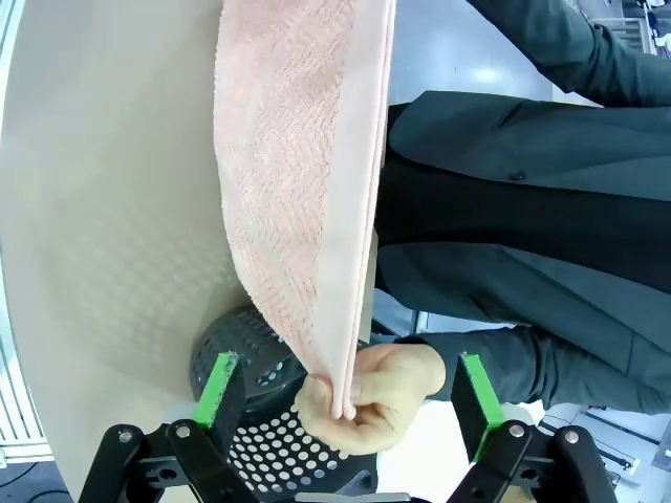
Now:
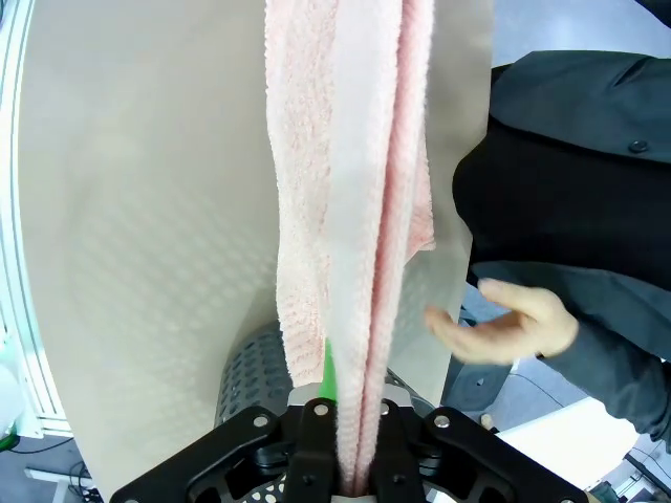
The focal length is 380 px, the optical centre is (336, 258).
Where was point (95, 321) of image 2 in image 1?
[73, 327]
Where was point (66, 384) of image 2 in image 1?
[44, 395]
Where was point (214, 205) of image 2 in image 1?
[178, 215]
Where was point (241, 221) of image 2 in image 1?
[200, 228]
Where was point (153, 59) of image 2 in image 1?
[126, 89]
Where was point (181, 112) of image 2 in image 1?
[150, 136]
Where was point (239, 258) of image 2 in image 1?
[199, 259]
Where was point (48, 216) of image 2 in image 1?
[28, 230]
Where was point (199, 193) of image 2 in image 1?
[166, 205]
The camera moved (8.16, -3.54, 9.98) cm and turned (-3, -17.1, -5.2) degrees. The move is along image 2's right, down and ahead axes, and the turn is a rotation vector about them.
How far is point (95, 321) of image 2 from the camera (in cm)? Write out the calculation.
In image 1: (73, 327)
Lens distortion: too large to triangulate
Depth ≈ 40.0 cm
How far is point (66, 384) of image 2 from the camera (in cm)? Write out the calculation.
In image 1: (44, 395)
Lens distortion: too large to triangulate
Depth ≈ 40.7 cm
